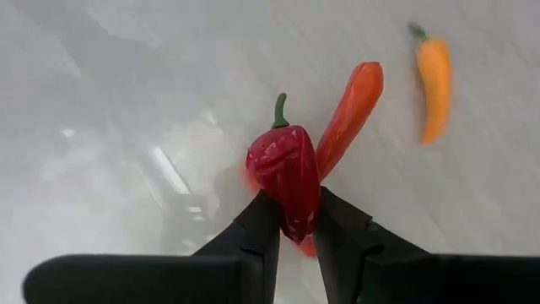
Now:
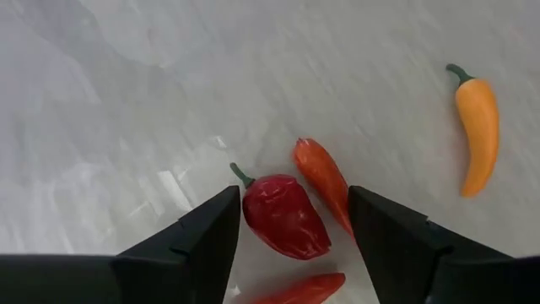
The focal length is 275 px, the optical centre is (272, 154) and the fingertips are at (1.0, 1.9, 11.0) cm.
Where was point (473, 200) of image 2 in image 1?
[430, 146]
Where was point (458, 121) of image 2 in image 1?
[418, 77]
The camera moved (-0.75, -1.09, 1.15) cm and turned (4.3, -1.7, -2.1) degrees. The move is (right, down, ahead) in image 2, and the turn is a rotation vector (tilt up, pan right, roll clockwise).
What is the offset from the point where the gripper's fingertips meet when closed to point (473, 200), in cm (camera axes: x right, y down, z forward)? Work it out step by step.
In image 1: (430, 146)
Lens distortion: small
Without the rotation = (430, 146) rotated by (-4.3, 1.7, 2.1) degrees = (441, 173)
Disparity in x = 441 - 473 = -32 px
Pixels from centre = 441 - 272 = 169 px
Depth = (focal length × move right - pixels from centre × move ahead) / disparity = (275 × (-0.75) - 169 × 1.15) / (-32) = (-206.25 - 194.35) / (-32) = -400.6 / (-32) = 12.5 cm
Right of the camera ≈ 9.3 cm
Down from the camera ≈ 2.1 cm
Offset = (right, down, depth) - fingertips = (9.3, 2.1, 12.5) - (1.0, 1.9, 11.0) = (8.3, 0.2, 1.5) cm
Would the fingertips close on that exact spot? no
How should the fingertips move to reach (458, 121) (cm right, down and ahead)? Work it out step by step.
In image 1: (418, 77)
Lens distortion: small
Without the rotation = (418, 77) rotated by (-4.3, 1.7, 2.1) degrees = (428, 103)
Disparity in x = 428 - 458 = -30 px
Pixels from centre = 428 - 272 = 156 px
Depth = (focal length × move right - pixels from centre × move ahead) / disparity = (275 × (-0.75) - 156 × 1.15) / (-30) = (-206.25 - 179.4) / (-30) = -385.65 / (-30) = 12.9 cm
Right of the camera ≈ 8.9 cm
Down from the camera ≈ -1.6 cm
Offset = (right, down, depth) - fingertips = (8.9, -1.6, 12.9) - (1.0, 1.9, 11.0) = (7.9, -3.5, 1.9) cm
Would the fingertips close on that exact spot? no
